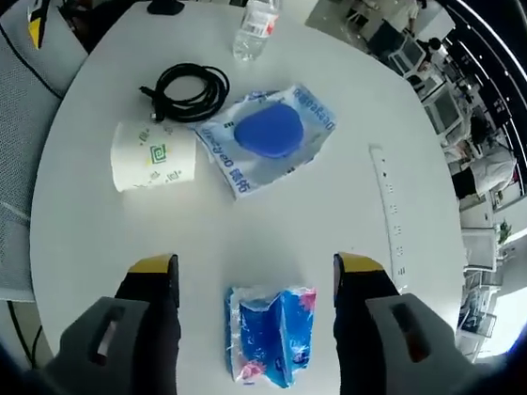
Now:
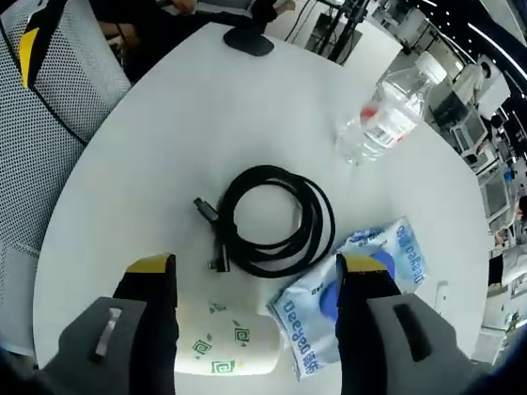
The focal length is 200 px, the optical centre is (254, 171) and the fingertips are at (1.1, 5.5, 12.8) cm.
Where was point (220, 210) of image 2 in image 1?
[155, 90]
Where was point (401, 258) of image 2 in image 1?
[305, 111]
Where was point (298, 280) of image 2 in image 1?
[211, 118]
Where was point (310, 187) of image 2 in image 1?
[212, 71]
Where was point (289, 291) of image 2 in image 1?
[205, 124]
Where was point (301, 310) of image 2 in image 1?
[219, 137]
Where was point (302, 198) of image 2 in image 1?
[208, 79]
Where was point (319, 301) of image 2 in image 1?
[234, 136]
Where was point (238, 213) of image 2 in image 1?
[167, 90]
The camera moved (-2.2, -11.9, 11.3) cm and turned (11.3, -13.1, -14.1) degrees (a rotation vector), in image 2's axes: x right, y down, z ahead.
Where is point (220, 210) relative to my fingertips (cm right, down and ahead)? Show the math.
In image 1: (155, 90)
Lens distortion: too large to triangulate
Depth ≈ 17.3 cm
Right of the camera = (x − centre x) × depth ÷ focal length = (220 − 254) × 17.3 ÷ 200 = -2.9 cm
Down from the camera = (y − centre y) × depth ÷ focal length = (210 − 171) × 17.3 ÷ 200 = 3.4 cm
Offset = (right, down, depth) − fingertips = (-2.9, 3.4, 17.3) − (1.1, 5.5, 12.8) = (-4.0, -2.1, 4.5) cm
Would closing now pinch that exact spot? no
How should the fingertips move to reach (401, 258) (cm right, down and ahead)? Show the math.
In image 1: (305, 111)
Lens distortion: too large to triangulate
Depth ≈ 18.0 cm
Right of the camera ≈ 18.3 cm
Down from the camera ≈ 10.7 cm
Offset = (right, down, depth) − fingertips = (18.3, 10.7, 18.0) − (1.1, 5.5, 12.8) = (17.2, 5.2, 5.2) cm
Would closing now pinch that exact spot? no
